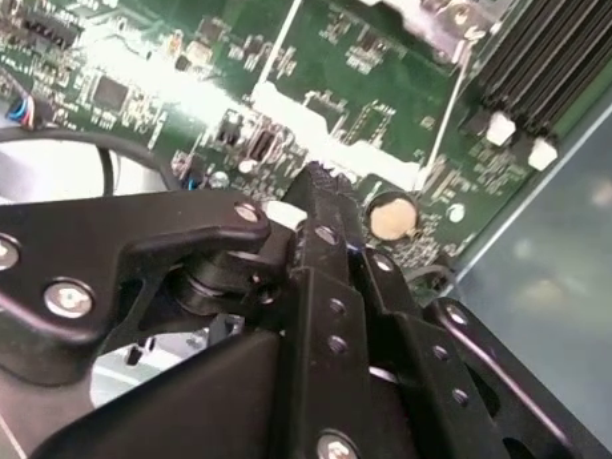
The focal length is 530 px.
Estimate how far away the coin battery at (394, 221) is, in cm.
23.0
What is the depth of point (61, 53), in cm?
19.0
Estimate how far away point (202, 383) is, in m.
0.07
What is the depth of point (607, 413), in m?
0.15
